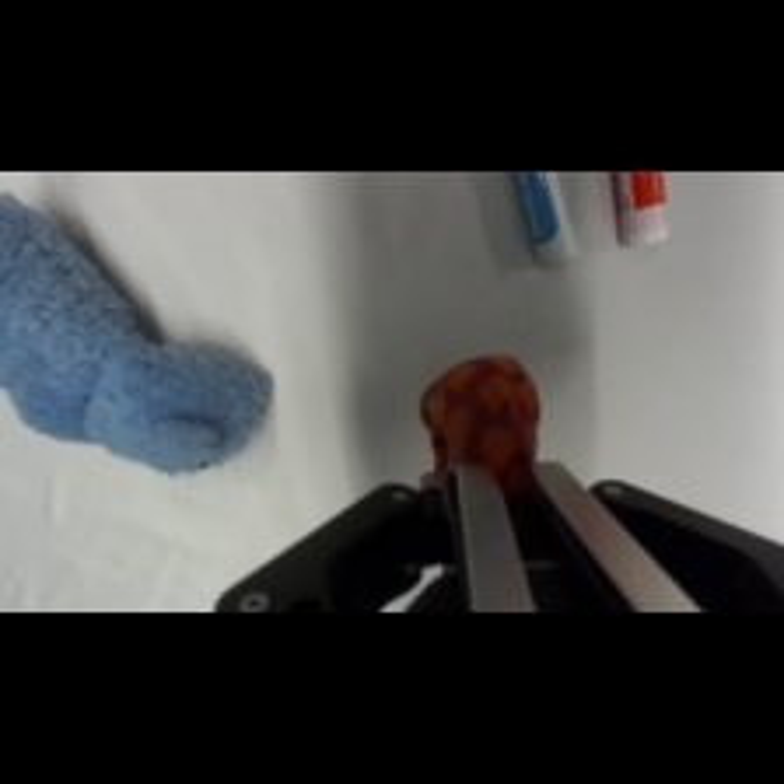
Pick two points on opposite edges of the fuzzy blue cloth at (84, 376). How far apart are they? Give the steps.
Actual span ~ 6.5 cm
Opposite edges: (45, 433), (131, 309)
Span in the image = sqrt((131 - 45)**2 + (433 - 309)**2) = 151 px
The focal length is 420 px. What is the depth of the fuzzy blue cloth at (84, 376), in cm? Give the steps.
Depth = focal length * actual span / span in the image = 420 * 6.5 / 151 = 18.1 cm
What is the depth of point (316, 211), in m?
0.204
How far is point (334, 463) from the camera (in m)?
0.239
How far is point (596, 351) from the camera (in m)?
0.219
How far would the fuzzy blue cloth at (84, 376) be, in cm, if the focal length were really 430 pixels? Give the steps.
Depth = focal length * actual span / span in the image = 430 * 6.5 / 151 = 18.5 cm
